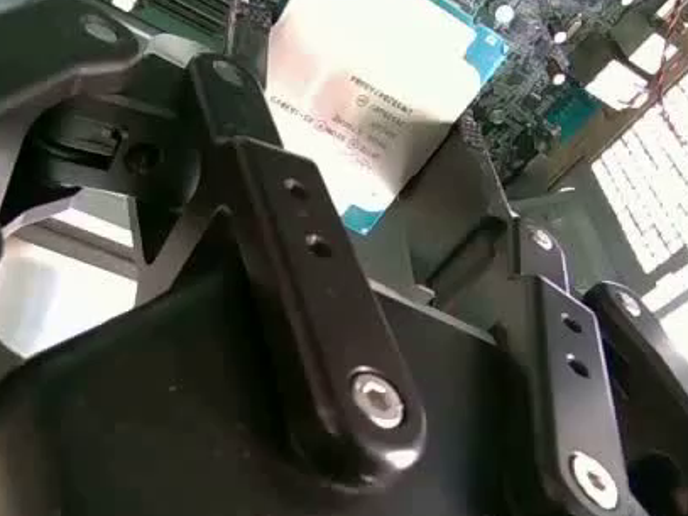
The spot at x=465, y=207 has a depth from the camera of 12.9 cm.
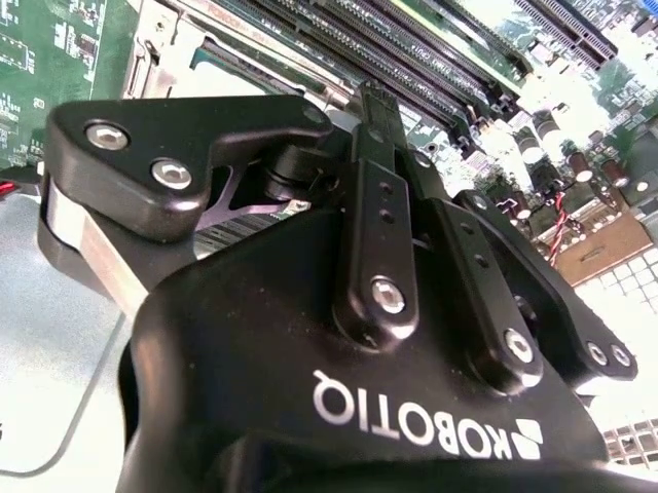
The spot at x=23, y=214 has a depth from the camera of 19.5 cm.
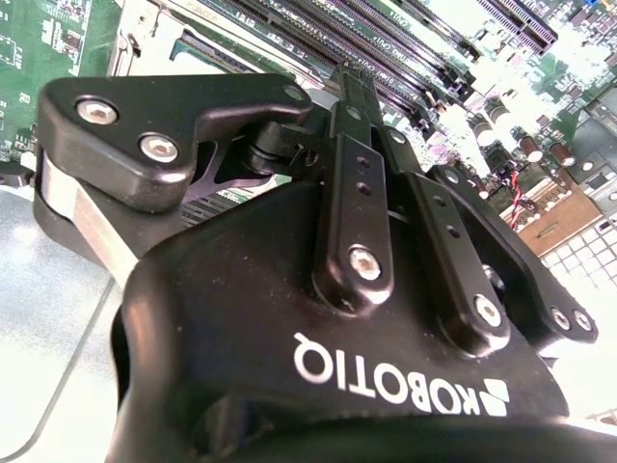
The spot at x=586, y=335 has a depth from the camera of 8.4 cm.
